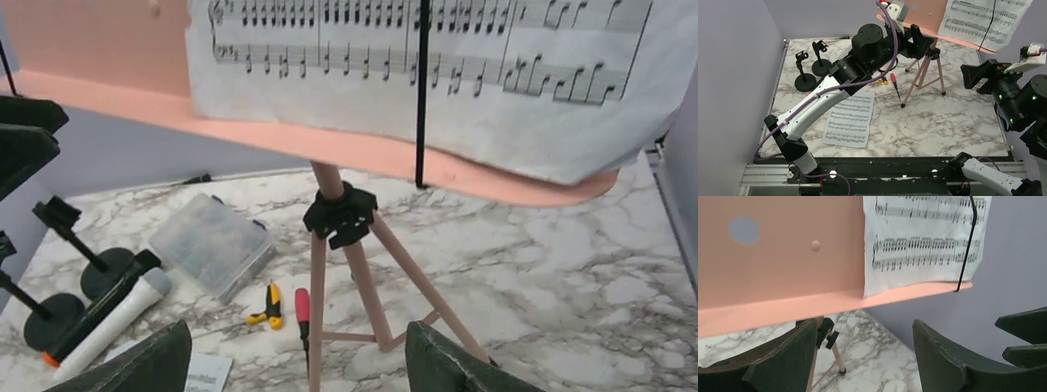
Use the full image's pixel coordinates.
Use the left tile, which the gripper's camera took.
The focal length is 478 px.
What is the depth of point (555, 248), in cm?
65.7
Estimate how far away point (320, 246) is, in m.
0.41
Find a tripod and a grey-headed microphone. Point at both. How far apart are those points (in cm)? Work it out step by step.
Tripod: pixel (368, 285), depth ~ 49.9 cm
Grey-headed microphone: pixel (104, 330), depth ~ 75.4 cm
Offset across the image ~ 39.8 cm
Depth offset = 75.4 - 49.9 = 25.5 cm
Distance = sqrt(offset across the image**2 + depth offset**2) = sqrt(39.8**2 + 25.5**2) = 47.3 cm
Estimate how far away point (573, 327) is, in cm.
58.9
